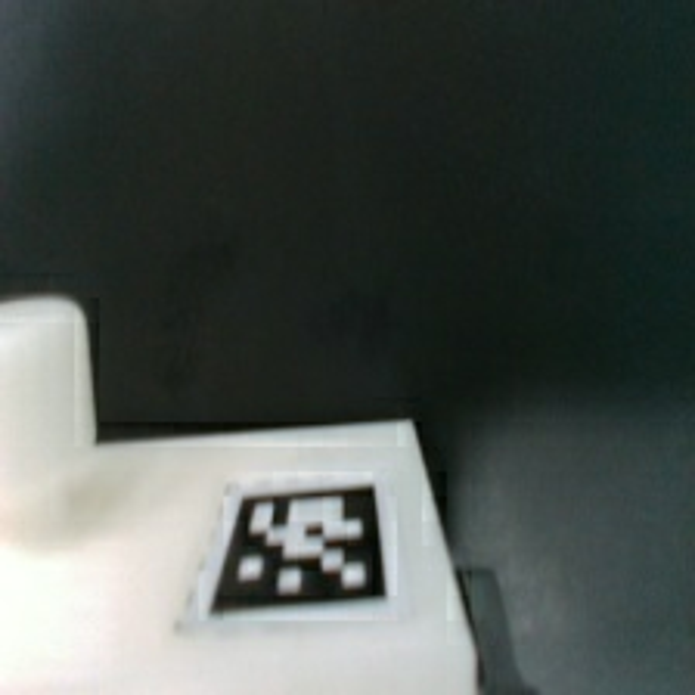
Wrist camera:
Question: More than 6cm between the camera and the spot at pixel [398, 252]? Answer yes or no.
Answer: yes

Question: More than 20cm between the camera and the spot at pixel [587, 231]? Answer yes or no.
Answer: no

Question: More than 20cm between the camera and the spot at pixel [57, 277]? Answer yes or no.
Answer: no

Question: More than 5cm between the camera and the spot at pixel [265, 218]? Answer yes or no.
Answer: yes

